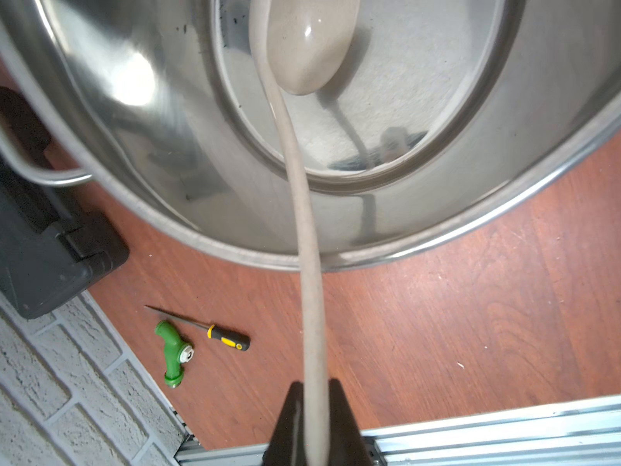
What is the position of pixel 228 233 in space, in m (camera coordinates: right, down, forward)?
(-0.041, 0.001, 0.131)

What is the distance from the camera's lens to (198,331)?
1.246 feet

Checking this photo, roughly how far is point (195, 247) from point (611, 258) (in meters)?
0.33

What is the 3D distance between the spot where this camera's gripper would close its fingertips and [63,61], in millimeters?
184

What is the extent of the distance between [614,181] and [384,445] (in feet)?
1.25

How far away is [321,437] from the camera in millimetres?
65

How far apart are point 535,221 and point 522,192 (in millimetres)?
199

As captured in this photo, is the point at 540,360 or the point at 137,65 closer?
the point at 137,65

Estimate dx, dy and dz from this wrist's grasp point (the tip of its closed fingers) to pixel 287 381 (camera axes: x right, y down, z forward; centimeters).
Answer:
(-3.5, 14.4, 27.3)

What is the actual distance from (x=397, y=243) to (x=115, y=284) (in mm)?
441

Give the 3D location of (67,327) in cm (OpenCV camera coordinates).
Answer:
(-40.2, 14.8, 44.0)

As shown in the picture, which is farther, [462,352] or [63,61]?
[462,352]

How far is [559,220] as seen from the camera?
22.2 centimetres

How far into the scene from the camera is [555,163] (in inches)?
3.01

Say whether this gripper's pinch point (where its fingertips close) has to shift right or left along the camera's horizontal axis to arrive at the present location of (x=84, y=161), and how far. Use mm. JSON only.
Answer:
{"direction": "left", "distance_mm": 107}

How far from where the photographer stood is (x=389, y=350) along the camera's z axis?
12.13 inches

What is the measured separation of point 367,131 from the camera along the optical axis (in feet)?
0.77

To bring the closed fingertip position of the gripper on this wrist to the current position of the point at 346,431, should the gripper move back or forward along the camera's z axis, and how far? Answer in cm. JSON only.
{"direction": "back", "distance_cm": 2.8}

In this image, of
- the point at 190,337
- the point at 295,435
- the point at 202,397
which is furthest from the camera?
the point at 202,397

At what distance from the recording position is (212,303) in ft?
1.17

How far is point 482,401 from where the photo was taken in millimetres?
296

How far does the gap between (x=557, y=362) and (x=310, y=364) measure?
0.33 metres

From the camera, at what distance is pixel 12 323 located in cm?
38.6

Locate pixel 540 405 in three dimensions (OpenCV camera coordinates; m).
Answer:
(0.257, 0.180, 0.279)

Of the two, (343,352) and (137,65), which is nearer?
(137,65)

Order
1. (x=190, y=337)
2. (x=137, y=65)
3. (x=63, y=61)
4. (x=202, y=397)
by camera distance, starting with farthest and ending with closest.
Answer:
1. (x=202, y=397)
2. (x=190, y=337)
3. (x=137, y=65)
4. (x=63, y=61)

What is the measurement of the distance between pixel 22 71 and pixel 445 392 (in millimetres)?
422
